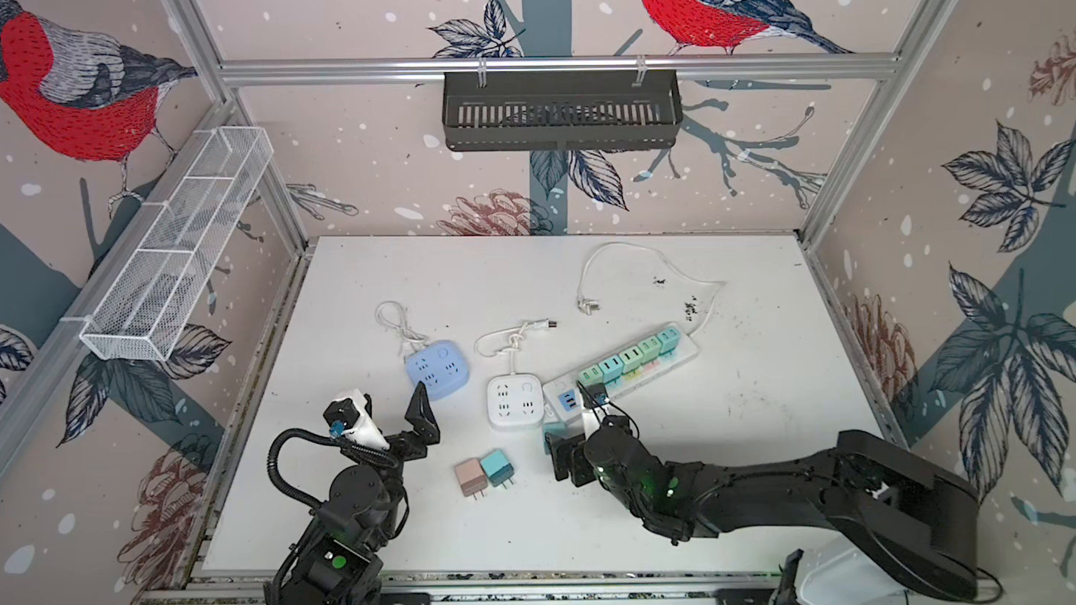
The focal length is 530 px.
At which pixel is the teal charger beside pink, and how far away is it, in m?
(498, 469), 0.868 m
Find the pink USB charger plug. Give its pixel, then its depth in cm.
(470, 474), 87.0 cm
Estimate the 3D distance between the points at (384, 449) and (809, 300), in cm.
90.3
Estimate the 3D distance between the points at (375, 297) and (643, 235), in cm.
62.8
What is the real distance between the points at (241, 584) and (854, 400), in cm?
107.3
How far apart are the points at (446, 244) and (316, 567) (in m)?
0.756
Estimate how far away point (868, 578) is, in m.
0.517
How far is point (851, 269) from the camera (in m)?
1.111
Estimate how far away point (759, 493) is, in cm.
54.5
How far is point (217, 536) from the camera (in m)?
0.837
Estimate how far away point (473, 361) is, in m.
1.039
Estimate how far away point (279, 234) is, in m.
1.217
